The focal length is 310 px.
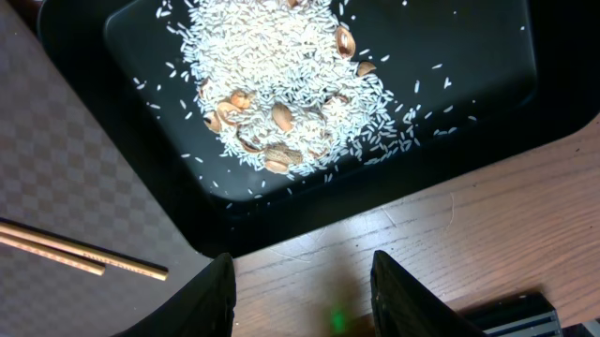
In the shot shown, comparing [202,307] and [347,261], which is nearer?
[202,307]

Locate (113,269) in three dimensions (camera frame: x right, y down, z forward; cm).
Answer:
(-17.0, 9.5, 28.0)

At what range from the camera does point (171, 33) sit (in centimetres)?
19.5

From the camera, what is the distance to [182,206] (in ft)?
0.728

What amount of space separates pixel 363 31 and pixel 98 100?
170 millimetres

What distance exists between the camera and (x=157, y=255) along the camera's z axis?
0.272 m

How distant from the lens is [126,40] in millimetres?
198

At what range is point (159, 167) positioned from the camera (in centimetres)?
21.6

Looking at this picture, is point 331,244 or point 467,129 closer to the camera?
point 467,129

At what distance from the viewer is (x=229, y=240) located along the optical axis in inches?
9.28

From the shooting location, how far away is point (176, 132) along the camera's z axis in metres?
0.224

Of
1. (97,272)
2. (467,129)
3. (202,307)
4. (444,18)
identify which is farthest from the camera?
(97,272)

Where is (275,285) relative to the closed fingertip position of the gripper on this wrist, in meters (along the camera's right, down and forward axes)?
(-0.020, 0.077, 0.191)

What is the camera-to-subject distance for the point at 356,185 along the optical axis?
0.226 metres

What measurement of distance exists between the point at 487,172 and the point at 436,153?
53 millimetres

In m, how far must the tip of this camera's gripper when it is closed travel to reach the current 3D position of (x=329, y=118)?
0.137

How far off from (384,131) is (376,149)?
1.5cm

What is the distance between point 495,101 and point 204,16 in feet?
0.660

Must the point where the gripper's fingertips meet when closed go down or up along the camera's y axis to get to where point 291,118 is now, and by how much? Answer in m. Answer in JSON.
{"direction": "up", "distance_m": 0.069}

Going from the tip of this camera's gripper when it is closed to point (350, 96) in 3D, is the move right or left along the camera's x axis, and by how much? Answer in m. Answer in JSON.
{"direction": "right", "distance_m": 0.036}

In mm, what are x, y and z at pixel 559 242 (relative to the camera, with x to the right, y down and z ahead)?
(226, 65, 260)

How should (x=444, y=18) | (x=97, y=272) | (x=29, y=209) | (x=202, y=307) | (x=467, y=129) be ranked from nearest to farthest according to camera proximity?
(x=202, y=307) < (x=444, y=18) < (x=467, y=129) < (x=29, y=209) < (x=97, y=272)

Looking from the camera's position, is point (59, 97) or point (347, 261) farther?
point (347, 261)

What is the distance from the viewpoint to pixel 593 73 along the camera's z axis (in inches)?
6.76

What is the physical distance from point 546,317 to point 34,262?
47.3 cm

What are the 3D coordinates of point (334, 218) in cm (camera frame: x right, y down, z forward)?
(2.5, 3.5, 20.8)
